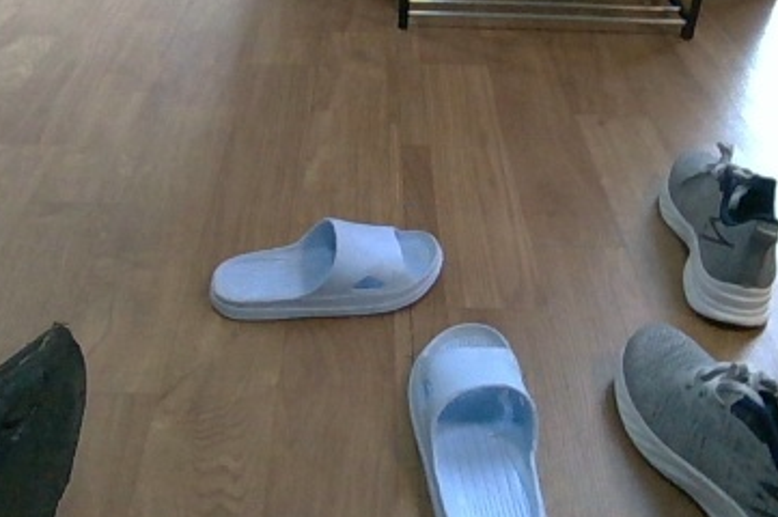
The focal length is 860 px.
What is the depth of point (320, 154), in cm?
108.9
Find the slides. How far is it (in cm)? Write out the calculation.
Position in the image: (479, 446)
Endpoints: (426, 468), (537, 441)
Span in the image = sqrt((537 - 426)**2 + (468 - 441)**2) = 114 px
True span ~ 9.0 cm
Depth = focal length * true span / span in the image = 860 * 9.0 / 114 = 67.9 cm
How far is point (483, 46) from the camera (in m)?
1.364
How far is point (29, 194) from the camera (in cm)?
100.3
